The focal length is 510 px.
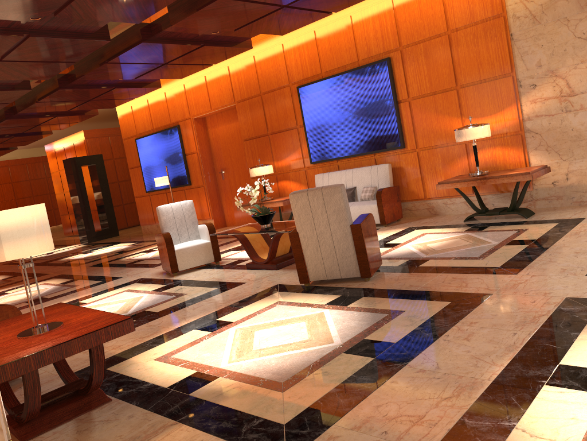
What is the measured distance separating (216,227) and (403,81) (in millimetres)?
5896

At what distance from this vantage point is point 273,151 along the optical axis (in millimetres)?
10157

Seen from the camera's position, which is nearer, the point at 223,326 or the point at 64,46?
the point at 223,326

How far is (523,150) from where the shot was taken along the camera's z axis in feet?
22.8

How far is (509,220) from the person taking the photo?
6.50 m

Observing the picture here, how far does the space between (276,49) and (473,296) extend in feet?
23.0

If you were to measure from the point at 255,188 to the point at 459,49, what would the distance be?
11.8ft

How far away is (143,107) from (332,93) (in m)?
6.12

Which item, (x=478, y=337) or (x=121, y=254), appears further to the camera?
(x=121, y=254)

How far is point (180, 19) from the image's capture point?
6545 mm

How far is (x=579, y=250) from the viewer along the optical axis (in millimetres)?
4539

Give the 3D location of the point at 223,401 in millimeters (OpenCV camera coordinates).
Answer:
(-394, 1125, 2849)

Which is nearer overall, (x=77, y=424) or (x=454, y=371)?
(x=454, y=371)

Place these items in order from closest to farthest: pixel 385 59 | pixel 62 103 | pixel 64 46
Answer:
pixel 64 46 → pixel 385 59 → pixel 62 103

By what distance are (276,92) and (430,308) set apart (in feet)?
22.5

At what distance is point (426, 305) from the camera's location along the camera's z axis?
3819 mm

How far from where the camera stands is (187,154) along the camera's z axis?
12.1 metres

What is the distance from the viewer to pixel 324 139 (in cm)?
916

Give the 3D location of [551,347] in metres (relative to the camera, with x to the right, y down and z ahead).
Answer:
(1.41, 0.80, 2.77)

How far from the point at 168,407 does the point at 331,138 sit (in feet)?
22.0

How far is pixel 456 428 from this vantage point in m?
2.17

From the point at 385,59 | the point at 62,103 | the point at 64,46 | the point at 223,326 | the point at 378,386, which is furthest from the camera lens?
the point at 62,103

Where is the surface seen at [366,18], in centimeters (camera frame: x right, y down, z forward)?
(118, -293, 821)
